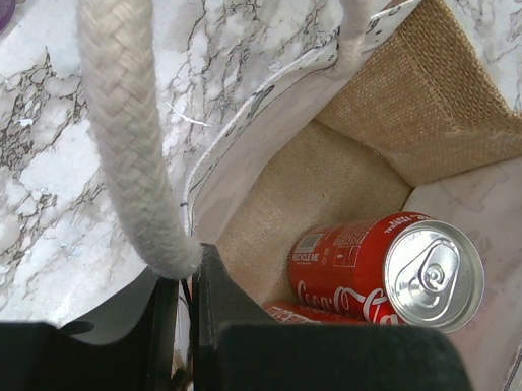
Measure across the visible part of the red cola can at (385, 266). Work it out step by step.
Real span: about 11.9 cm
Endpoints: (289, 255), (482, 278)
Apparent span = sqrt((482 - 289)^2 + (278 - 255)^2) = 194 px
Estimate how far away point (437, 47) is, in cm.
18.2
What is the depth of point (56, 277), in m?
0.270
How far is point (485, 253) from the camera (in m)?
0.223
